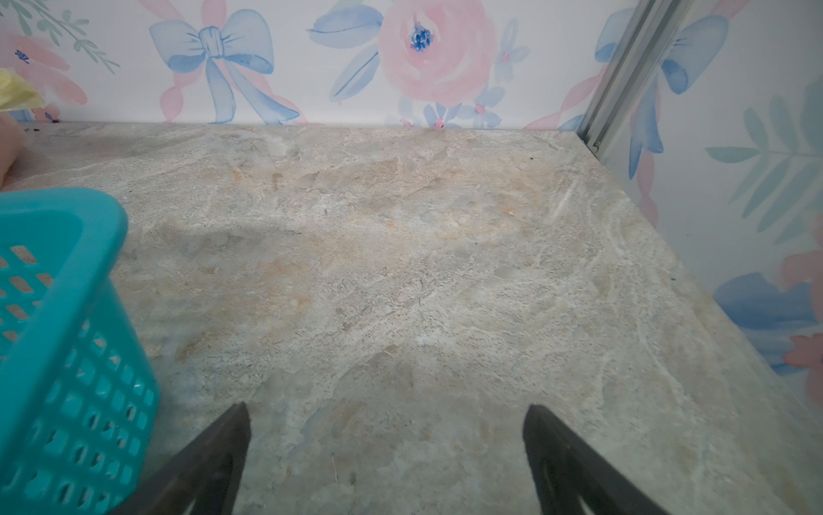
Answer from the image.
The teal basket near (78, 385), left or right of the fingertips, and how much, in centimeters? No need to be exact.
left: 12 centimeters
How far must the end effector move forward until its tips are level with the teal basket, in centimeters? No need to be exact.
1 centimeter
